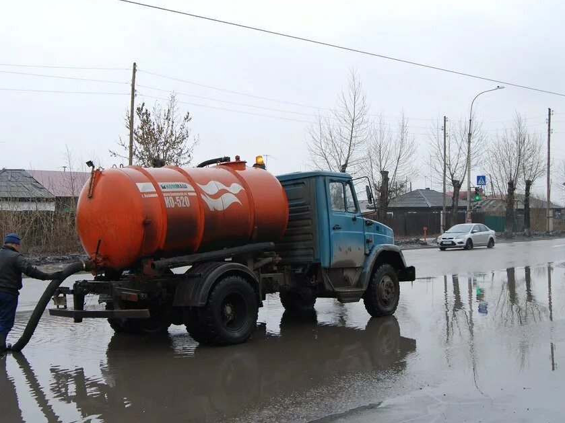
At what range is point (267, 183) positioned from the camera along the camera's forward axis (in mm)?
9828

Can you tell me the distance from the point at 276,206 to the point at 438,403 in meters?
4.44

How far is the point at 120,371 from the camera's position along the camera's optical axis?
769cm

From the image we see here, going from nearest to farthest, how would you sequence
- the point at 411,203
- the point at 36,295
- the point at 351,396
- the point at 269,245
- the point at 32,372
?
the point at 351,396
the point at 32,372
the point at 269,245
the point at 36,295
the point at 411,203

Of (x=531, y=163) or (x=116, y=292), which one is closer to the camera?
(x=116, y=292)

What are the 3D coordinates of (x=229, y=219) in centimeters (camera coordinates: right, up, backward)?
(-75, -12, -905)

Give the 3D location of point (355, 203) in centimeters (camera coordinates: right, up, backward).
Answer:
(126, 14, -1103)

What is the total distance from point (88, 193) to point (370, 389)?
4596 mm

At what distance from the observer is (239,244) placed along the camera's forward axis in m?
9.44

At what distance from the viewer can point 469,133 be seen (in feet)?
134

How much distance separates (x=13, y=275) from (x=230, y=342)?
3.06m

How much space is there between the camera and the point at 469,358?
26.4 feet

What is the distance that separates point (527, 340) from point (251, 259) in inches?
164

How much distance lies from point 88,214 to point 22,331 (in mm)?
3135

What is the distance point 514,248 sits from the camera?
33.4m

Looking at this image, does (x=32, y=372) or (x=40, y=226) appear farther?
(x=40, y=226)

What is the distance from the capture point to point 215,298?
857 centimetres

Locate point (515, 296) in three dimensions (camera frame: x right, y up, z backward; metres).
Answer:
(5.13, -1.88, -13.95)

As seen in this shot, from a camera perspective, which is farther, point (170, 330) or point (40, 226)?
point (40, 226)

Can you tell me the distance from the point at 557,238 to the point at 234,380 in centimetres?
4509

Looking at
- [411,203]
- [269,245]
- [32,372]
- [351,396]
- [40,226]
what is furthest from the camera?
[411,203]

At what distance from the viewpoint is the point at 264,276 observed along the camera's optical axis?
9778 mm

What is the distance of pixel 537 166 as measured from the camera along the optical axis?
2034 inches
